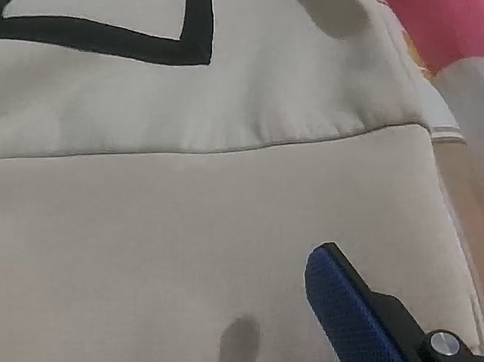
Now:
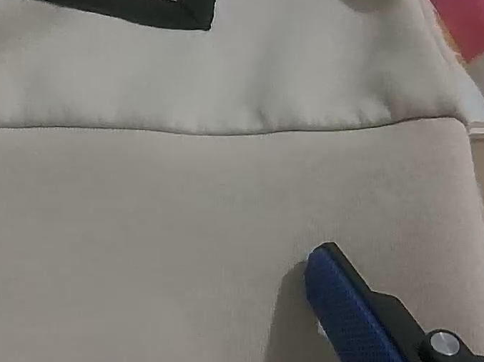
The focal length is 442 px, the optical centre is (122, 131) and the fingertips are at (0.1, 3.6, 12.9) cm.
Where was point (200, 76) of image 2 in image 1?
[205, 103]
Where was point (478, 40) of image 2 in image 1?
[444, 54]
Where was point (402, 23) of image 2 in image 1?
[372, 46]
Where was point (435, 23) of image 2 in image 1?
[402, 44]
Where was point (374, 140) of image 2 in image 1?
[352, 148]
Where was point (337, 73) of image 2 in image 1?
[319, 93]
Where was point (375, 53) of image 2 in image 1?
[350, 74]
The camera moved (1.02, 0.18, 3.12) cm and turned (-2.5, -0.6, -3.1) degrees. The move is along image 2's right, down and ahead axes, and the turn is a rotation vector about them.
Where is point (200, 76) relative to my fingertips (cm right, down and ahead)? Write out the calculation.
Match in image 1: (205, 103)
Lens distortion: small
With the camera's turn undone = (205, 103) rotated by (2.5, 0.6, 3.1) degrees = (212, 88)
Shift in x = 212 − 200 = 12 px
Pixels from centre = 212 − 122 = 90 px
Depth = (focal length × move right − pixels from centre × move ahead) / shift = (442 × 1.02 − 90 × 3.12) / 12 = (450.84 − 280.8) / 12 = 170.04 / 12 = 14.2 cm
Right of the camera = (x − centre x) × depth / focal length = (200 − 122) × 14.2 / 442 = 2.5 cm
Down from the camera = (y − centre y) × depth / focal length = (76 − 131) × 14.2 / 442 = -1.8 cm
Offset = (right, down, depth) − fingertips = (2.5, -1.8, 14.2) − (0.1, 3.6, 12.9) = (2.4, -5.4, 1.3) cm
Between the fingers? no
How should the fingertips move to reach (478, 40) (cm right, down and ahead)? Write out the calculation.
Match in image 1: (444, 54)
Lens distortion: too large to triangulate
Depth by eye ≈ 15.8 cm
Right of the camera ≈ 17.2 cm
Down from the camera ≈ -4.4 cm
Offset = (right, down, depth) − fingertips = (17.2, -4.4, 15.8) − (0.1, 3.6, 12.9) = (17.1, -8.0, 2.9) cm
Between the fingers? no
